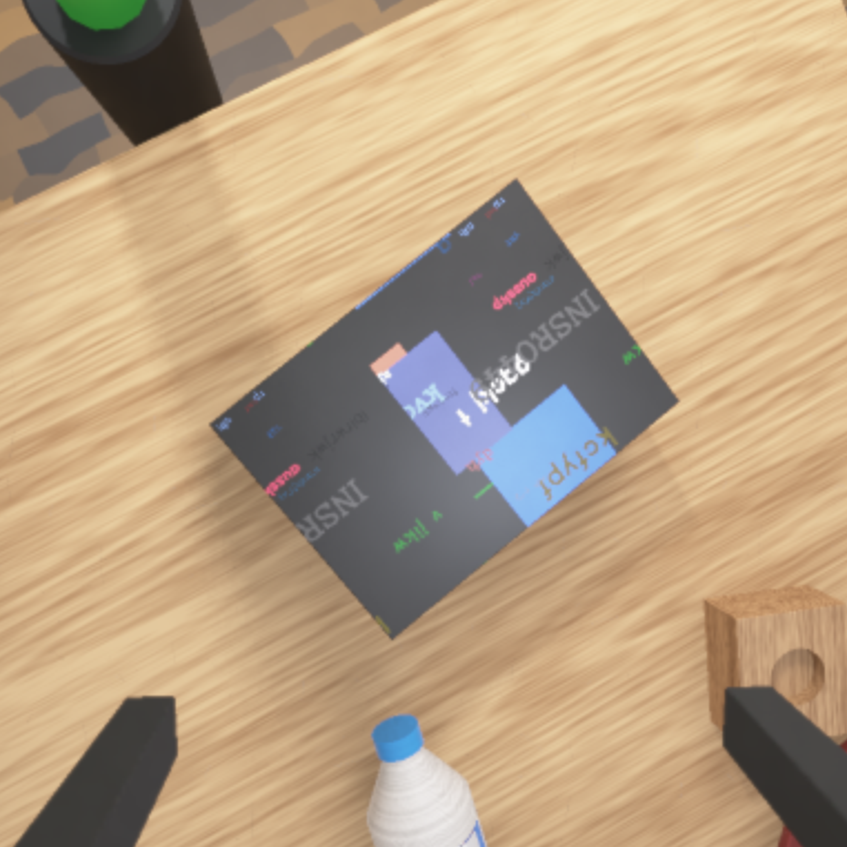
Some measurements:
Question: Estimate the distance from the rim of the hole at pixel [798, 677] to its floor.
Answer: Approximately 1 cm

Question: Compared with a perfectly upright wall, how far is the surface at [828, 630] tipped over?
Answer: Approximately 90 deg

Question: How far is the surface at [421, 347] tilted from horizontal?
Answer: Approximately 0 deg

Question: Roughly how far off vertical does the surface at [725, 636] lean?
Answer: Approximately 0 deg

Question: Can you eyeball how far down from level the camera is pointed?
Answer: Approximately 80 deg

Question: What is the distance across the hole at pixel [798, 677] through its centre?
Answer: Approximately 4 cm

